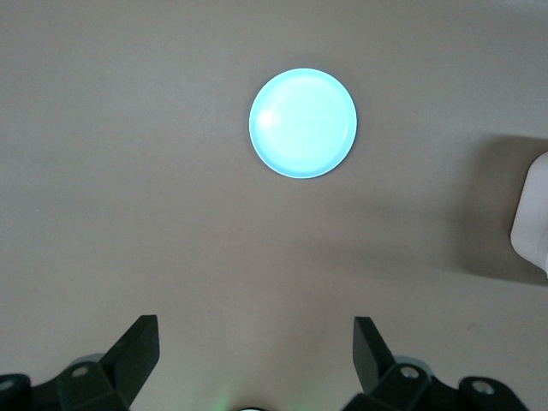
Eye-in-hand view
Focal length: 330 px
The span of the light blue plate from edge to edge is 18.6 cm.
